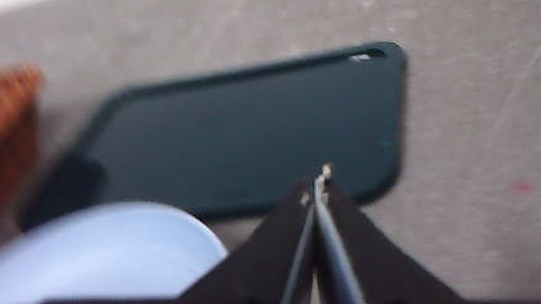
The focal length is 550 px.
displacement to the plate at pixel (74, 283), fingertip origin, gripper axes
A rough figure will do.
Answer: Left: 0.14 m, then down: 0.15 m, then forward: 0.15 m.
